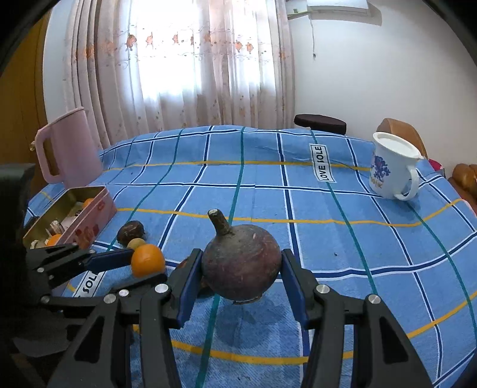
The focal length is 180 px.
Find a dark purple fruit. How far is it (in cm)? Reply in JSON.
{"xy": [242, 259], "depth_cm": 9.3}
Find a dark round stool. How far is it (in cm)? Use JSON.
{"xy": [315, 121], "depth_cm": 164.3}
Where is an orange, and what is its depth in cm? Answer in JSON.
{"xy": [148, 260], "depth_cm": 14.9}
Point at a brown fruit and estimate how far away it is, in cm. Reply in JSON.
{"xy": [133, 229], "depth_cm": 19.1}
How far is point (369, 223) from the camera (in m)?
0.201
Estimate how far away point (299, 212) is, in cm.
23.3
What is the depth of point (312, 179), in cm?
30.2
